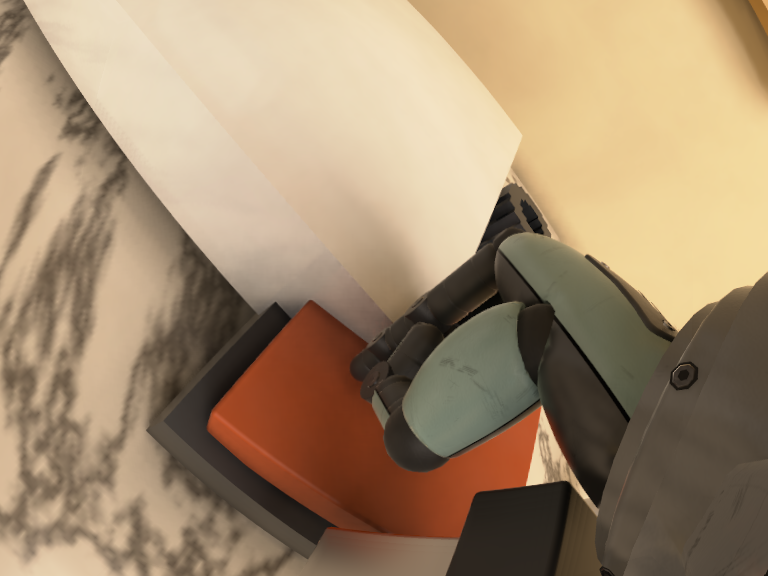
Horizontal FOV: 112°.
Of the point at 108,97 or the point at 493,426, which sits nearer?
the point at 493,426

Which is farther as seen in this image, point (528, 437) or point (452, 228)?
point (452, 228)

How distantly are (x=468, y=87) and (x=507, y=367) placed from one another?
0.418 m

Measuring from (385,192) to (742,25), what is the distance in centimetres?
74.9

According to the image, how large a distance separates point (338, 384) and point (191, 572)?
127mm

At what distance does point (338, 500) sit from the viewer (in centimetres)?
12.7

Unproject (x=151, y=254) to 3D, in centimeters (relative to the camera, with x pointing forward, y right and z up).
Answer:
(19.8, -13.3, 1.9)

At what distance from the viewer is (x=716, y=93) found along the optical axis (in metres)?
0.455

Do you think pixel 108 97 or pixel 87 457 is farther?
pixel 108 97

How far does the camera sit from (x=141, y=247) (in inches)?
7.66

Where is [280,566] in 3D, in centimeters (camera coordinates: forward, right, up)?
(17.3, -5.7, -15.3)

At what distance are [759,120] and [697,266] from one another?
33.3 cm

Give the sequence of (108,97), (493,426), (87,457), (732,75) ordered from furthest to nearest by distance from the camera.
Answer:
1. (732,75)
2. (108,97)
3. (87,457)
4. (493,426)

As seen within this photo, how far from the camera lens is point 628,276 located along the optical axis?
0.728 metres

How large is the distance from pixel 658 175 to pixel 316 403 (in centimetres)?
74.5

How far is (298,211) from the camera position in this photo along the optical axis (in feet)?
0.495

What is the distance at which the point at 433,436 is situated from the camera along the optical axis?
0.083m

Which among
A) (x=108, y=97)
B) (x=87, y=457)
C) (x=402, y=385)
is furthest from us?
(x=108, y=97)

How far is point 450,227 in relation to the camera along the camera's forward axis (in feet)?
0.752

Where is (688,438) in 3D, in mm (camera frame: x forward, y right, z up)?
(31, 32, -16)

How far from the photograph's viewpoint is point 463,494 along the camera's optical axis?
152mm

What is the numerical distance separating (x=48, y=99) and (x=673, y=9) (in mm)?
822

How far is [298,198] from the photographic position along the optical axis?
154 millimetres
